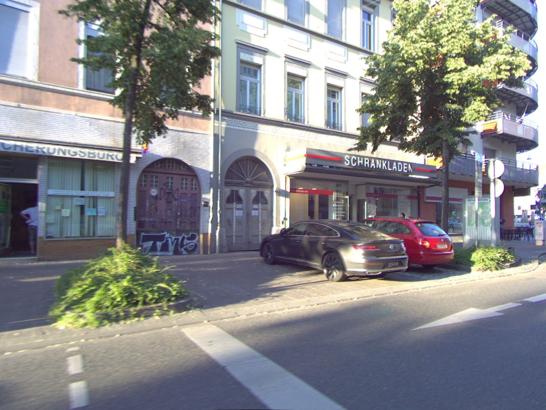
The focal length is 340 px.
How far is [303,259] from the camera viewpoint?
9.17 m

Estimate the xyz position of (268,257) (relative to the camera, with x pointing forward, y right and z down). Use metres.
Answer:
(10.52, -0.14, 1.57)

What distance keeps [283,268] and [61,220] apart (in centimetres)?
707

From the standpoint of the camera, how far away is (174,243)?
1236cm

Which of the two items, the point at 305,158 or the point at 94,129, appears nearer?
the point at 94,129

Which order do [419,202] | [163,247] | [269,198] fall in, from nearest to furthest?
[163,247] → [269,198] → [419,202]

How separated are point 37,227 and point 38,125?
2.95m

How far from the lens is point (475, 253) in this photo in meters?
10.6

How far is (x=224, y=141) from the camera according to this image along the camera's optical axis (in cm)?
1325

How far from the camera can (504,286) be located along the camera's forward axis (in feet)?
25.7

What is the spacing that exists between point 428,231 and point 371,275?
2280 millimetres

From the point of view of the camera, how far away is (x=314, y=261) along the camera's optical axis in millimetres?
8663

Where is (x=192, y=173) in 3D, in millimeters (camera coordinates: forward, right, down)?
(12715, -3080, -1155)

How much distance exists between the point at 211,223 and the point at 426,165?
11969 mm

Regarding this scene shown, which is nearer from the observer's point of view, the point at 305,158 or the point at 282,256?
the point at 282,256

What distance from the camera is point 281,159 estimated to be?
14759 mm

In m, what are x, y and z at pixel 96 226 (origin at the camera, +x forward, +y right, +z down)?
(10.74, -5.80, 0.69)

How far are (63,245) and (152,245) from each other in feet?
9.28

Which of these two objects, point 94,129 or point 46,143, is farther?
point 94,129

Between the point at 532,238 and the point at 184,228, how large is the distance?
20.0m

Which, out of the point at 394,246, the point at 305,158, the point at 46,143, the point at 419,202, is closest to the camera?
the point at 394,246

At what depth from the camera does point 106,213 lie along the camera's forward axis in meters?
10.9

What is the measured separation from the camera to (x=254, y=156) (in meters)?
14.3
